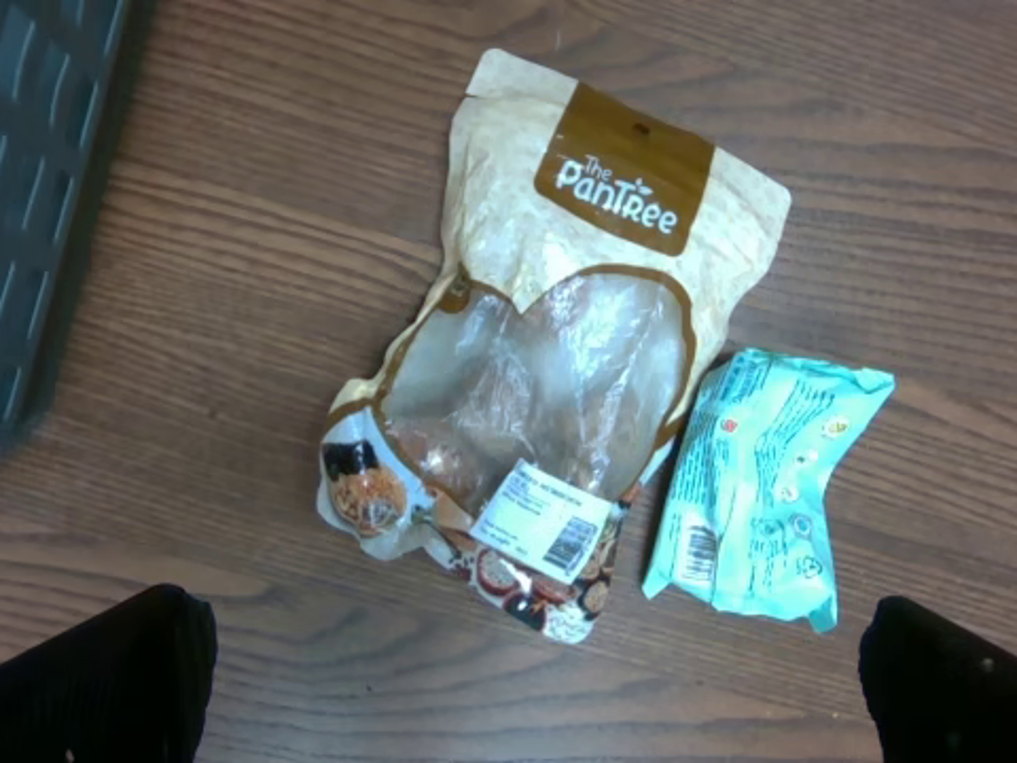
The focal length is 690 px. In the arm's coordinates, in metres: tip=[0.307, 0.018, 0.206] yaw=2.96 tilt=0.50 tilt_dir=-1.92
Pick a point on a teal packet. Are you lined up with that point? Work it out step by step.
Teal packet: at (787, 410)
Spot straight below the gripper: (486, 483)
Gap right in the image ~ 0.124 m
Gap up in the image ~ 0.031 m
Image right, in the arm's axes = (cos(yaw), sin(yaw)) = (cos(2.96), sin(2.96)) = (-0.984, 0.181)
Image up, in the arm's axes = (-sin(yaw), cos(yaw)) = (-0.181, -0.984)
Move = gap right * image right + gap up * image up = 0.124 * (-0.984, 0.181) + 0.031 * (-0.181, -0.984) = (-0.128, -0.008) m
Goal = tip + move = (0.307, 0.018) + (-0.128, -0.008) = (0.179, 0.010) m
Distance to move = sqrt((-0.128)**2 + (-0.008)**2) = 0.128 m
Lined up (within 0.02 m)? 0.128 >= 0.02, so no
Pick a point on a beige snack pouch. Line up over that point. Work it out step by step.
Beige snack pouch: at (494, 448)
Spot straight below the gripper: (486, 483)
Gap right in the image ~ 0.004 m
Gap up in the image ~ 0.014 m
Image right, in the arm's axes = (cos(yaw), sin(yaw)) = (cos(2.96), sin(2.96)) = (-0.984, 0.181)
Image up, in the arm's axes = (-sin(yaw), cos(yaw)) = (-0.181, -0.984)
Move = gap right * image right + gap up * image up = 0.004 * (-0.984, 0.181) + 0.014 * (-0.181, -0.984) = (-0.006, -0.013) m
Goal = tip + move = (0.307, 0.018) + (-0.006, -0.013) = (0.301, 0.005) m
Distance to move = sqrt((-0.006)**2 + (-0.013)**2) = 0.014 m
Lined up before moving (within 0.02 m)? 0.014 < 0.02, so yes
